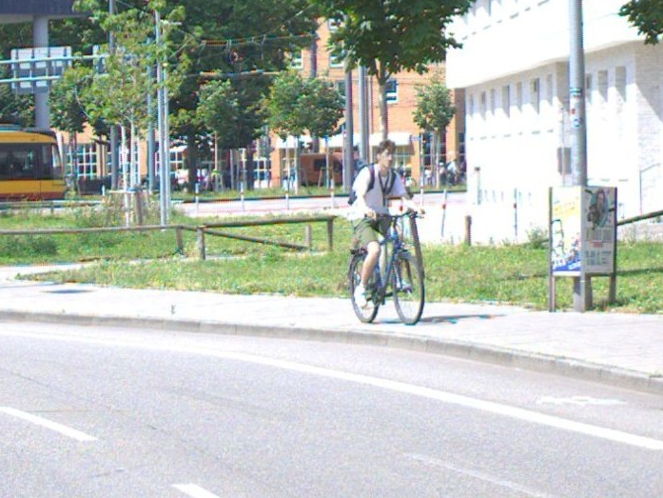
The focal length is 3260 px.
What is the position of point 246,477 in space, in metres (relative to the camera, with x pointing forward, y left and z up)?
(18.29, 0.48, -1.27)

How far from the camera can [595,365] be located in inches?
1054

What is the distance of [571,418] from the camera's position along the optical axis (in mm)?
23011

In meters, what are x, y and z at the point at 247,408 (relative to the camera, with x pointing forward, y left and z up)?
(23.76, 0.61, -1.15)

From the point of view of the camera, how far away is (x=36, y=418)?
2254cm

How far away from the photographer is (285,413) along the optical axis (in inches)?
919

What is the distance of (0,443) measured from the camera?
806 inches

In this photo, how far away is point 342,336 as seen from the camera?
32.5 meters

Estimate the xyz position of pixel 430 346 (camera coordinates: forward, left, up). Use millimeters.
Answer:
(30192, -913, -886)

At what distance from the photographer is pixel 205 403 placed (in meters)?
24.3

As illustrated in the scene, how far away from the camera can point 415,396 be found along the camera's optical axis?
81.9 feet

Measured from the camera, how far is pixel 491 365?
94.6ft
